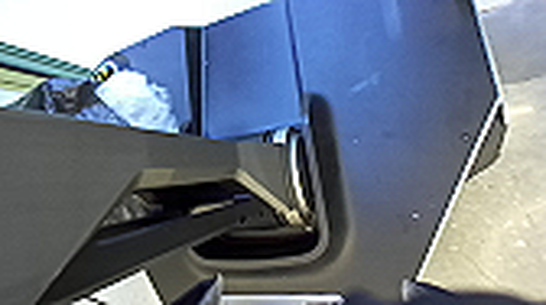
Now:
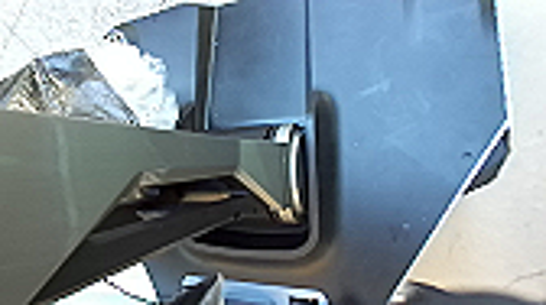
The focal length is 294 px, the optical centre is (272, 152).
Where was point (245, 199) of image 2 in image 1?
[250, 203]
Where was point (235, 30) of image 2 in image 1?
[222, 47]
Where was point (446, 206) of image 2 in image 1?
[452, 188]
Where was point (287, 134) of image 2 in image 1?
[284, 136]
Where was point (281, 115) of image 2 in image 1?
[276, 120]
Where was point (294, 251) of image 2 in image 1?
[306, 254]
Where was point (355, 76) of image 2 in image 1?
[344, 74]
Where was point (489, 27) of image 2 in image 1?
[466, 14]
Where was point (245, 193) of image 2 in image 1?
[249, 196]
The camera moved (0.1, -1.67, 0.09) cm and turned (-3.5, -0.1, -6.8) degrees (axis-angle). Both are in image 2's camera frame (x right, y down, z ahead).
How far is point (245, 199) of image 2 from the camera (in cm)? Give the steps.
In image 1: (250, 203)
Lens distortion: small
Corrected for the turn = (250, 203) rotated by (3.5, 0.1, 6.8) degrees = (246, 182)
Shift in y = 182 - 199 = -17 px
Pixels from centre = 182 - 152 = 30 px
Depth = (focal length * move down - pixels from centre * move ahead) / shift = (294 * (-1.67) - 30 * 0.09) / (-17) = (-490.98 - 2.7) / (-17) = -493.68 / (-17) = 29.0 cm
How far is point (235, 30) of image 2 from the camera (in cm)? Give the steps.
In image 1: (222, 47)
Lens distortion: small
Corrected for the turn = (222, 47) rotated by (3.5, 0.1, 6.8) degrees = (235, 21)
Shift in y = 21 - 30 = -9 px, too small to triangulate
Depth ~ 50.3 cm
